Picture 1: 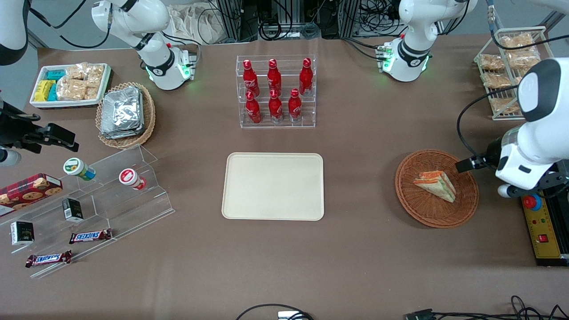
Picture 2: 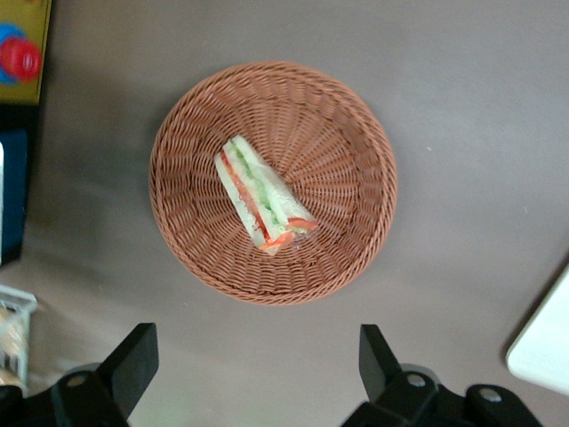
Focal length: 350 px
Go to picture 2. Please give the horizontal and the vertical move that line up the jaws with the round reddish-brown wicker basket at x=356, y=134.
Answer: Jog 9.3 cm right and 10.8 cm up.
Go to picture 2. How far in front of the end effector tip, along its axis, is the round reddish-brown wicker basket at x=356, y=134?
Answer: It's 25.4 cm.
